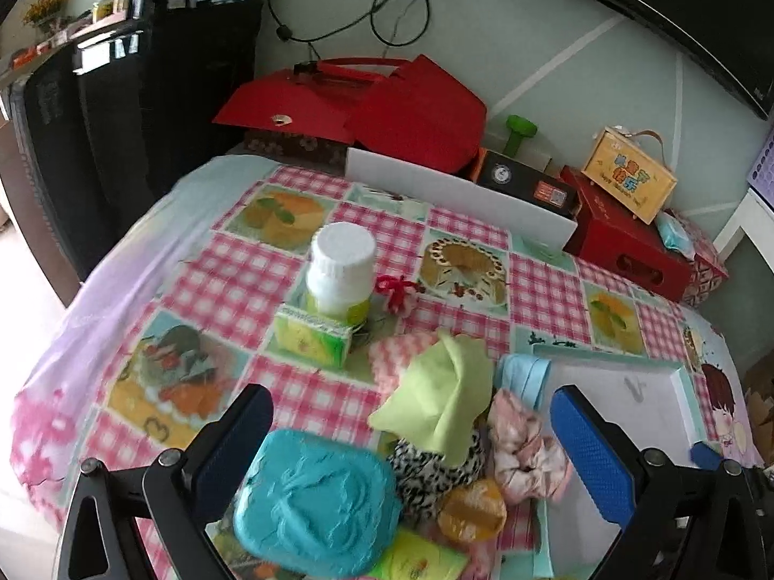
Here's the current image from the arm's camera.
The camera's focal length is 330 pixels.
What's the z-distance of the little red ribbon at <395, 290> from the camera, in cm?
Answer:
About 33.1 centimeters from the camera.
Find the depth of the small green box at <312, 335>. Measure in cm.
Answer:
I'd estimate 25.5 centimeters.
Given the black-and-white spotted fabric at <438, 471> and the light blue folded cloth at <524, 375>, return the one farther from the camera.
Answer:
The light blue folded cloth is further.
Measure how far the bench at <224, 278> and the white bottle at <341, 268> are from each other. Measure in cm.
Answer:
approx 16.4 centimeters
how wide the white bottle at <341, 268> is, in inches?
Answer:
Looks like 2.1 inches.
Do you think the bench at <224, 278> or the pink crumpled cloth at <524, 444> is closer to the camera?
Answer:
The pink crumpled cloth, by the look of it.
